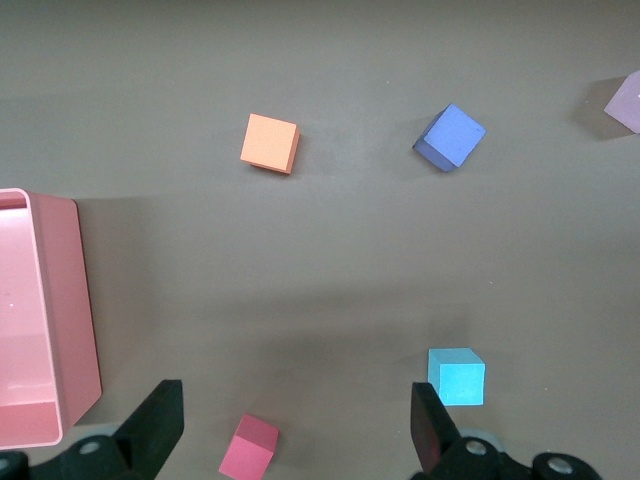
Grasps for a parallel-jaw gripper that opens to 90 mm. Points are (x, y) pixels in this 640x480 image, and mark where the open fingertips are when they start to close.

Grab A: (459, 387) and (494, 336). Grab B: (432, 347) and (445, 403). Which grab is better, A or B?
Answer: B

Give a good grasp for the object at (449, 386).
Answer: [[438, 393], [472, 348]]

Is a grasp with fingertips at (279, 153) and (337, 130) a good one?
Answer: No

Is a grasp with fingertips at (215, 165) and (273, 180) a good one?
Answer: No

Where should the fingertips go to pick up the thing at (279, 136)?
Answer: [[242, 139], [301, 153]]

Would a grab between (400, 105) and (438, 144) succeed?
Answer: No

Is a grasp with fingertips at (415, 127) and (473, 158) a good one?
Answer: Yes

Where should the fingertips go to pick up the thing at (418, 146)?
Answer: [[423, 121], [470, 158]]

